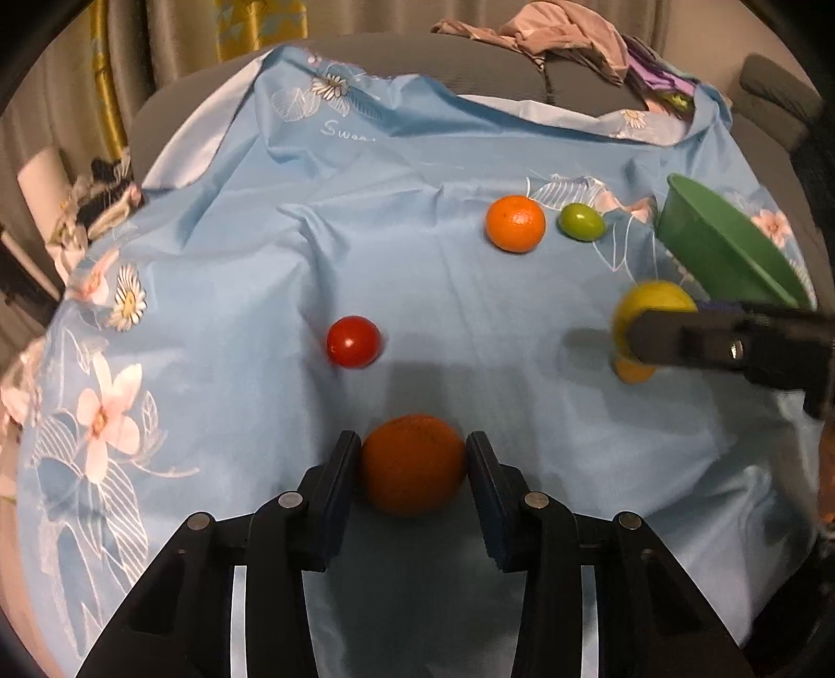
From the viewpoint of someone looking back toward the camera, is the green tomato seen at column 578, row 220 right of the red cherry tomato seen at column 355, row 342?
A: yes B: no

B

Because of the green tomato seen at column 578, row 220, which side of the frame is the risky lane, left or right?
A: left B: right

B

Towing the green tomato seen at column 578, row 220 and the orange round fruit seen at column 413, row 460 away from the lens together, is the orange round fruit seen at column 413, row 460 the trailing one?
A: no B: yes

B

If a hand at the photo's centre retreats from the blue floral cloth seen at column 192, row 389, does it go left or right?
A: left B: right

B

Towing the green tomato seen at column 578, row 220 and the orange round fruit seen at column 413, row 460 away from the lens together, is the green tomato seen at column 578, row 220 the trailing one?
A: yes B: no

B

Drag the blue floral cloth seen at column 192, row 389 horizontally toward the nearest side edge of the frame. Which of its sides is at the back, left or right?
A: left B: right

B

